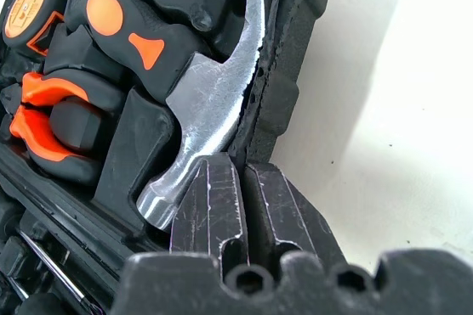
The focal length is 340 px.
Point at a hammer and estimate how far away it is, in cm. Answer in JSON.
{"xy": [208, 98], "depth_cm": 10.6}
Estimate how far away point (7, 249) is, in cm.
15.6
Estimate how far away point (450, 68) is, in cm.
10.6
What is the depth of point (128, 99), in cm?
12.8
